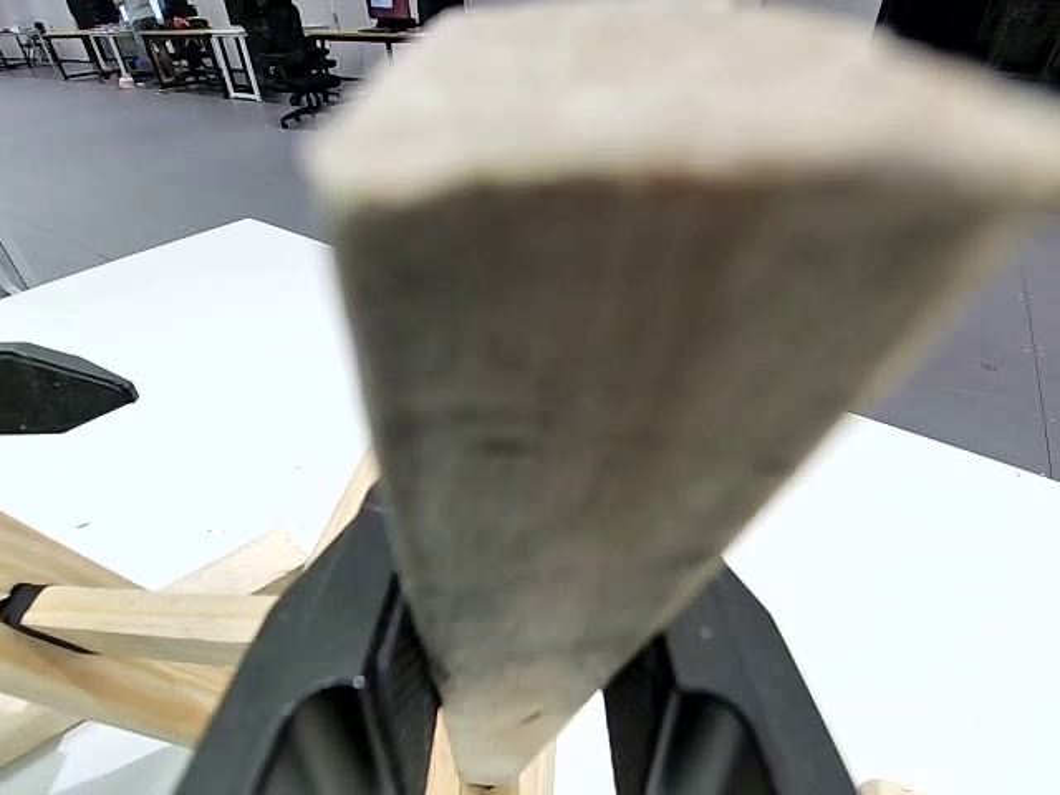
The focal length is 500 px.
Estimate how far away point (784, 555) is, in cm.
29.5
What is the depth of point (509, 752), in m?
0.095
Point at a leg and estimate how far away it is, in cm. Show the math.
Location: (615, 380)
Edge pixels: (377, 75), (796, 471)
Size in pixels = sqrt((796 - 377)^2 + (471 - 75)^2) = 577 px
Real size: about 4.6 cm
Depth = focal length * real size / size in pixels = 500 * 4.6 / 577 = 4.0 cm
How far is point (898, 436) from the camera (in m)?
0.369
